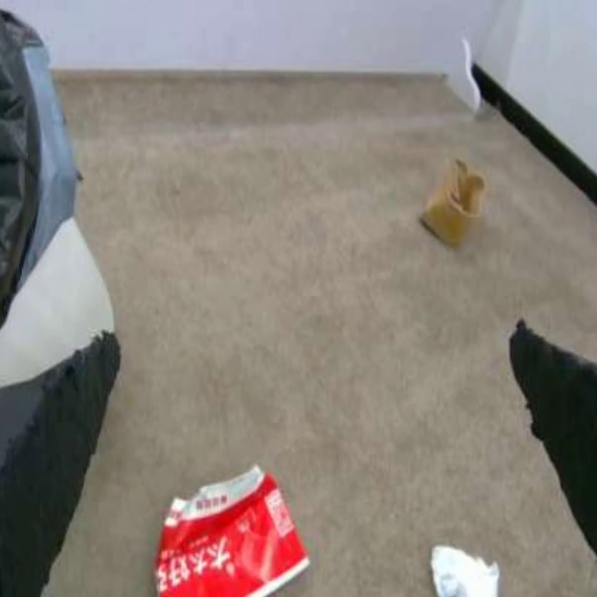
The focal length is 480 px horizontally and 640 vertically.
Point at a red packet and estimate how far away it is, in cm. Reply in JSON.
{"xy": [228, 556], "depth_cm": 49.6}
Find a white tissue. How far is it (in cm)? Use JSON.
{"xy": [465, 589], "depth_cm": 54.0}
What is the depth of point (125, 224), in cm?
75.3
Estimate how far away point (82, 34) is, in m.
0.886
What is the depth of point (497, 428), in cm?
74.1
